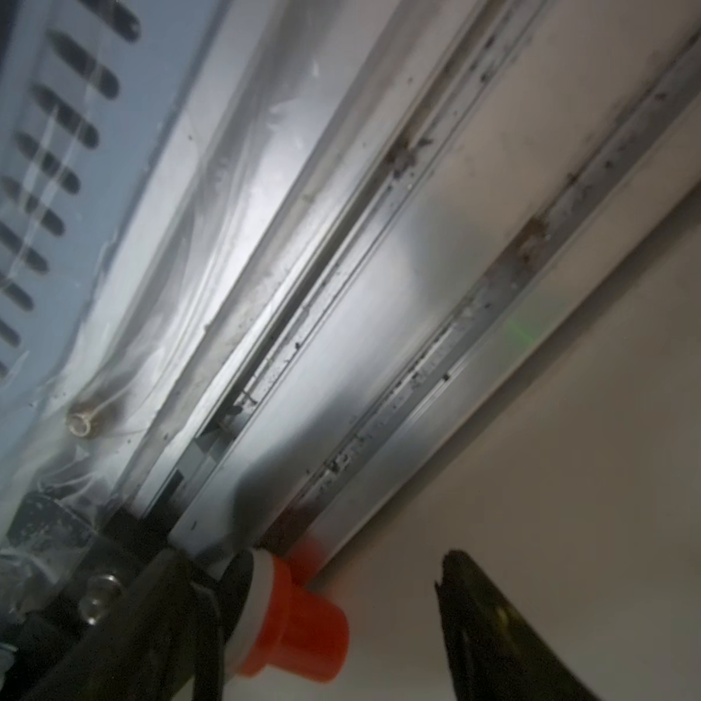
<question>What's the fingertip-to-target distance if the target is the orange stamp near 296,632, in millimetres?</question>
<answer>16</answer>
